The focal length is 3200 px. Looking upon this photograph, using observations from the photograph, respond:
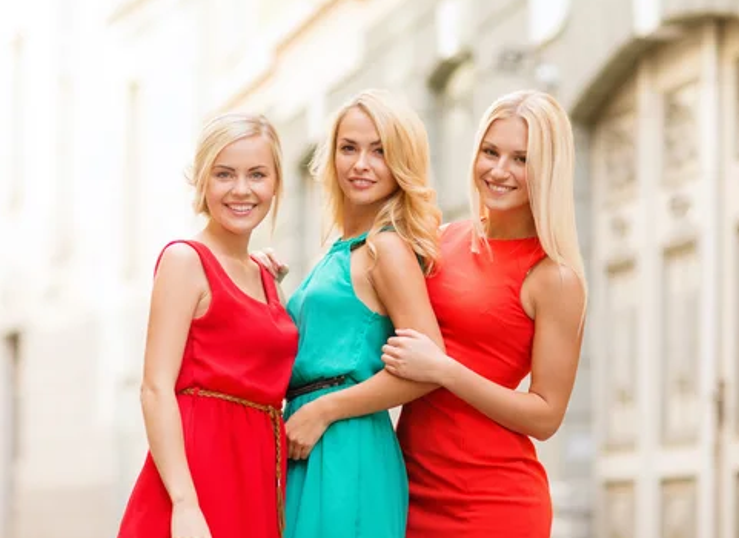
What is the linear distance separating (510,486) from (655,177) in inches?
350

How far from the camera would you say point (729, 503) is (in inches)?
582

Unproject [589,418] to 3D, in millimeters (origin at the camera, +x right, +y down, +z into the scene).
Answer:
(1193, 813, 17395)

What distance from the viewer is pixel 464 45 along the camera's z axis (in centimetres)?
1991

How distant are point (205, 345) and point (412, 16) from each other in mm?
14306

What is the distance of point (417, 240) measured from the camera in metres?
7.71

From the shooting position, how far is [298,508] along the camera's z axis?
7.63 metres

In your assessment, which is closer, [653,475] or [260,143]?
[260,143]

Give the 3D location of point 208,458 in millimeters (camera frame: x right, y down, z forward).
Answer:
(-373, 438, 7403)

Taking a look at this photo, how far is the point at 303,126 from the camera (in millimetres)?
26383

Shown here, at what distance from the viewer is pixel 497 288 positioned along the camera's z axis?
7663 mm

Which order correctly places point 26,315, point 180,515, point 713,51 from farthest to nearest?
point 26,315, point 713,51, point 180,515

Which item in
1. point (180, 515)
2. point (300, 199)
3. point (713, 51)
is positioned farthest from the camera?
point (300, 199)

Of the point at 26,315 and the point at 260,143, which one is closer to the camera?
the point at 260,143

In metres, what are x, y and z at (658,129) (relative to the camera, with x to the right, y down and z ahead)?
(1.47, -0.71, 16.35)

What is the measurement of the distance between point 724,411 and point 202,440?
782 centimetres

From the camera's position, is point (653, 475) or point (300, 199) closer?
point (653, 475)

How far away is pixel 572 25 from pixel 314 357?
9826mm

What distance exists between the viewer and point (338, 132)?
7842mm

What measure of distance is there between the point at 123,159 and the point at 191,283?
28.0 m

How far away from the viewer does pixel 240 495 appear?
7.45m

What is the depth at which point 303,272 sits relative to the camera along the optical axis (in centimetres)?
2649

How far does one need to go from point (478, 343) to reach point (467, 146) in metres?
12.2
